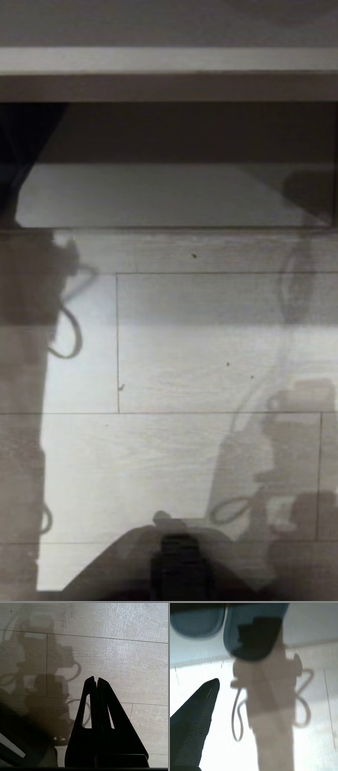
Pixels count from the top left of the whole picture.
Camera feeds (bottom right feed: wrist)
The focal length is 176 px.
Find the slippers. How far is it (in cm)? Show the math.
Pixel: (254, 635)
Endpoints: (226, 619), (279, 630)
Size in pixels = √((279 - 226)² + (630 - 619)²) = 54 px
True size ≈ 8.7 cm
Distance = focal length · true size / size in pixels = 176 · 8.7 / 54 = 28.4 cm
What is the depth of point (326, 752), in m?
0.42
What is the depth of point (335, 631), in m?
0.32
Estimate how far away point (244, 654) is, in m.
0.28
